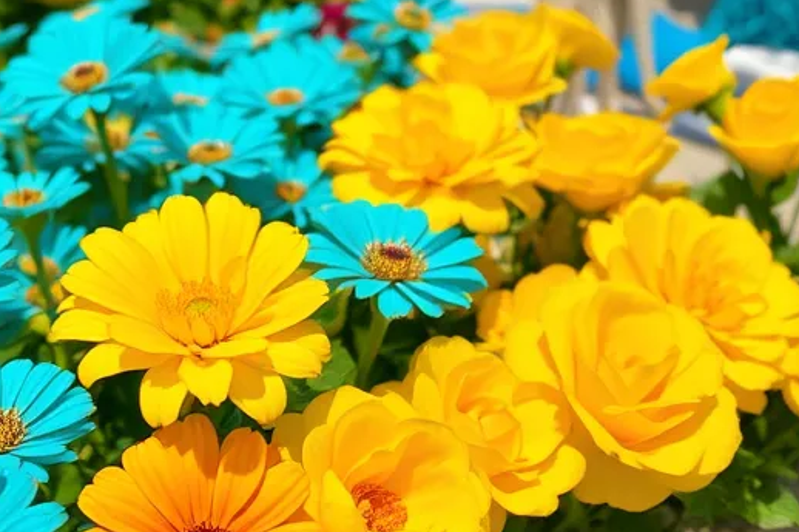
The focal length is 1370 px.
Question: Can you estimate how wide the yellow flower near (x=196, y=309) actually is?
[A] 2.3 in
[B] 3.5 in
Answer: [B]

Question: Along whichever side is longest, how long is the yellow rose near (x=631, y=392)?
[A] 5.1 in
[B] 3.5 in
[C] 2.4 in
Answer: [B]

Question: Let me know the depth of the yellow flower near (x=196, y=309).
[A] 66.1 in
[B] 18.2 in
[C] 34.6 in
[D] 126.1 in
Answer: [B]

